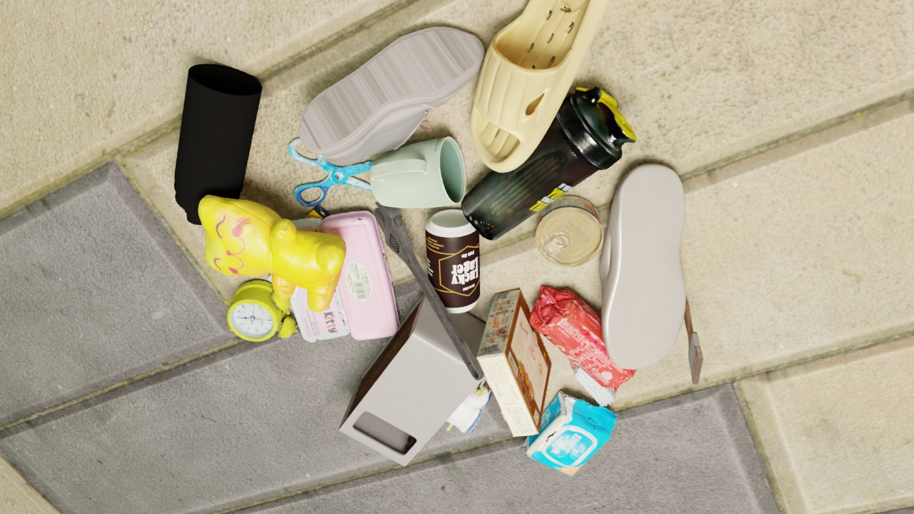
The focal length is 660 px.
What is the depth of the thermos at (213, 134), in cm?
84.3
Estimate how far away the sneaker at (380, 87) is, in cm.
78.7
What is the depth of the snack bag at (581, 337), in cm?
90.9
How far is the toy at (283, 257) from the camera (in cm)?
84.7
